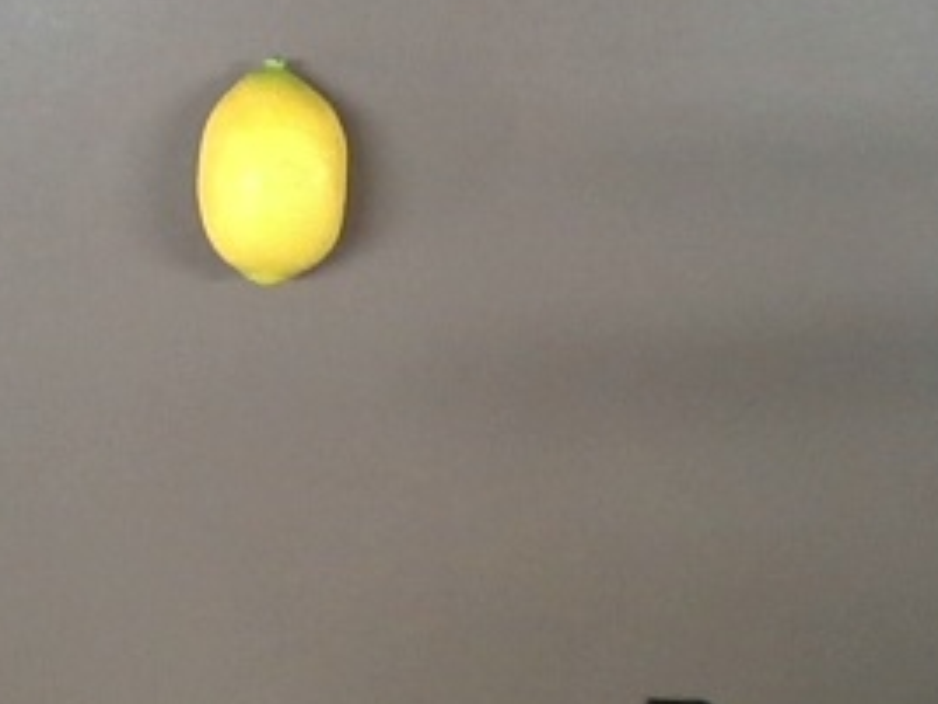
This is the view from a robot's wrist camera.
Question: If this photo were printed across a two-page spread, which page would the yellow lemon be on, right or left?
Answer: left

Question: If only the right half of the picture were kept, would the yellow lemon be cropped out?
Answer: yes

